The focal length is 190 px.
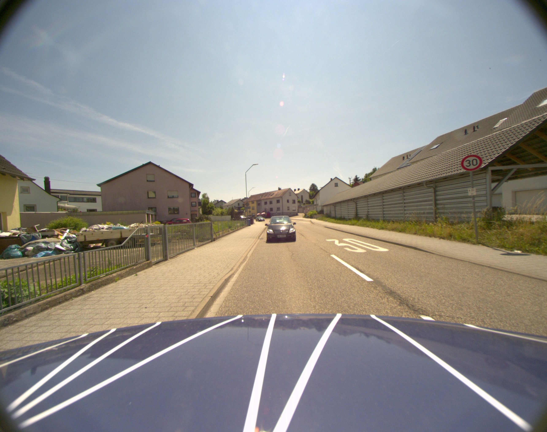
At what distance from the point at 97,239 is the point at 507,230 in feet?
59.8

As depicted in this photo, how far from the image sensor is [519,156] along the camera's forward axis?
10.3 meters

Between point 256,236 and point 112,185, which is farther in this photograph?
point 112,185

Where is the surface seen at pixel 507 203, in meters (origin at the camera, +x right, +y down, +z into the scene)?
(22.29, -1.41, 18.43)

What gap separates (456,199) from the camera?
957cm

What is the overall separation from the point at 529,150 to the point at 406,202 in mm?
5717

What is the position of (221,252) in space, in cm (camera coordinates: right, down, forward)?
(-249, 162, 897)

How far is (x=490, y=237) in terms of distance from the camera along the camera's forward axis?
7050 mm

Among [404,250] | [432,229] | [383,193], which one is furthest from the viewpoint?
[383,193]

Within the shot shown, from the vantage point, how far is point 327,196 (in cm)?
4781

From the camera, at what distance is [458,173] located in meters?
9.08

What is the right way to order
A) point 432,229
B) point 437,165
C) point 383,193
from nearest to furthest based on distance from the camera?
point 432,229, point 437,165, point 383,193

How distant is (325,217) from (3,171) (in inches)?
1267

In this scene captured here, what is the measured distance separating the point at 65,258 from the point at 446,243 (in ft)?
55.5

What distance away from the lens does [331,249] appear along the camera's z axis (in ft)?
28.6

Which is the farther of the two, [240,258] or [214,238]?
[214,238]

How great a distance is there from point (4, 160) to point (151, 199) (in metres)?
22.2

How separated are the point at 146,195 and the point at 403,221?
3630 centimetres

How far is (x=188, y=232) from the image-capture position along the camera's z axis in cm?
908

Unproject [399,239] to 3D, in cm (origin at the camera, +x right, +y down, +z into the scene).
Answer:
(622, 107, 959)

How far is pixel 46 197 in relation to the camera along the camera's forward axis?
117 feet

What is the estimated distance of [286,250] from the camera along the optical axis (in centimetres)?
898
